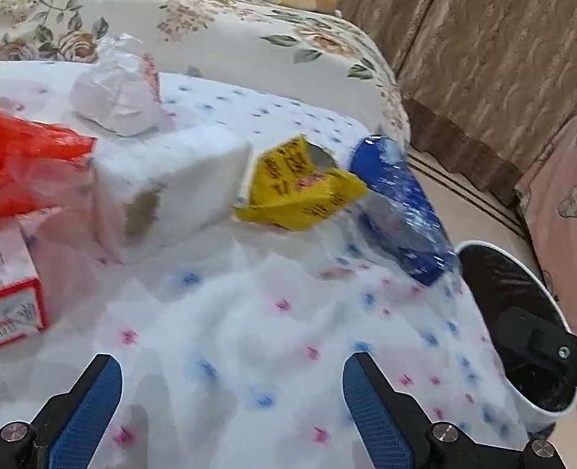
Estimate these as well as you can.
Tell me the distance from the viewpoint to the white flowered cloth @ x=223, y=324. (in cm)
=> 15.6 centimeters
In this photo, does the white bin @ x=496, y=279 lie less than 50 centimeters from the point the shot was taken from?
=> yes
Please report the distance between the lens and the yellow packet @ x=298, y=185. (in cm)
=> 18.9 centimeters
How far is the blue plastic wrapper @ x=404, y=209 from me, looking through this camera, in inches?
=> 8.5 inches
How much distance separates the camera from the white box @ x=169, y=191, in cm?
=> 15.1 centimeters
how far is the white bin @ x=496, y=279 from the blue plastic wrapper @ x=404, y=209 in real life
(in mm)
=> 251 millimeters
